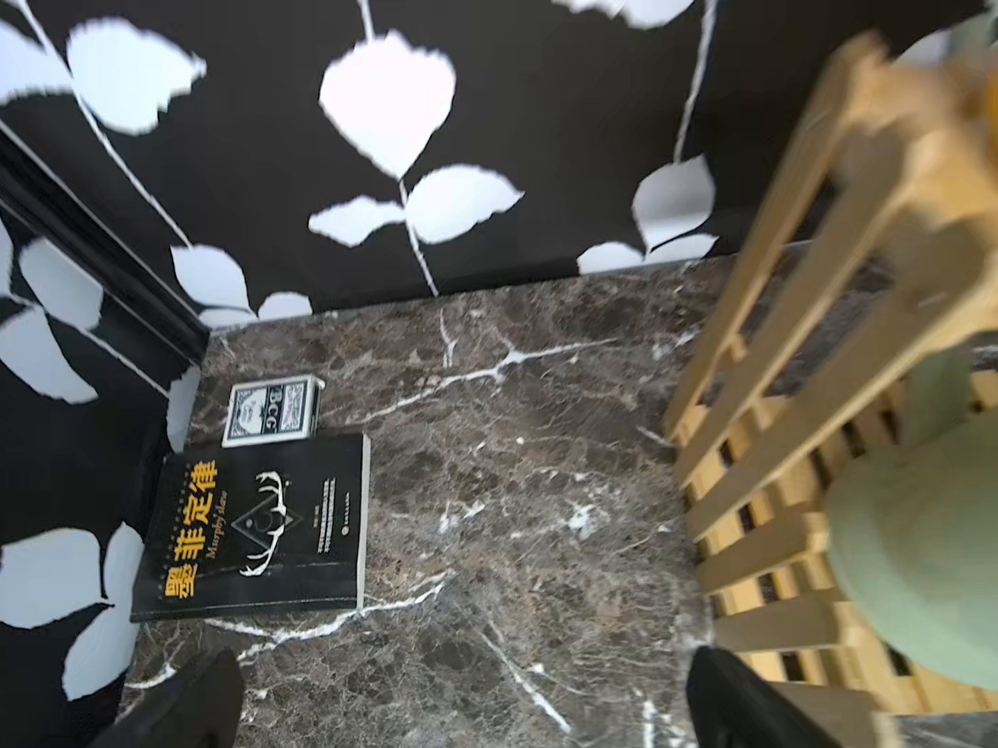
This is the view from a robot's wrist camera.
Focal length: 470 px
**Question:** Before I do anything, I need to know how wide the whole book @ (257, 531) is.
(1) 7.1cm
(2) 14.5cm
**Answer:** (2)

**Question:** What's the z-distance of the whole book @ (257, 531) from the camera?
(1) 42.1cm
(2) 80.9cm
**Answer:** (1)

